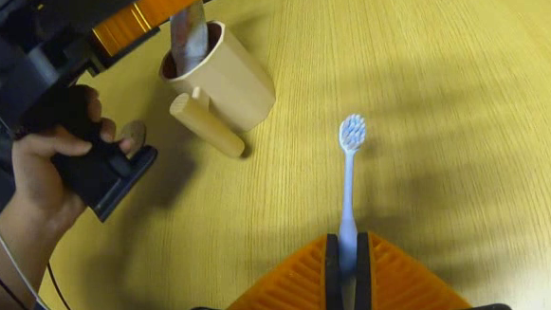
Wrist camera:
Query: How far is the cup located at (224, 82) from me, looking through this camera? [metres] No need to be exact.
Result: The cup located at (224, 82) has a depth from the camera of 0.27 metres.
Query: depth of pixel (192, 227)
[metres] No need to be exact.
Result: The estimated depth of pixel (192, 227) from the camera is 0.32 metres.
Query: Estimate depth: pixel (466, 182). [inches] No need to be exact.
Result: Pixel (466, 182) lies at roughly 8 inches from the camera.
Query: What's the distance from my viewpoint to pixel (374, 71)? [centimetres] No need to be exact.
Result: Seen from the camera, pixel (374, 71) lies at a depth of 28 centimetres.
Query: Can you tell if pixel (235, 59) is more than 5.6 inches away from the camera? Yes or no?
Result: yes
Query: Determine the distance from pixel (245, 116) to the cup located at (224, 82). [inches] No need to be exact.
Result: The direct distance between pixel (245, 116) and the cup located at (224, 82) works out to 2 inches.
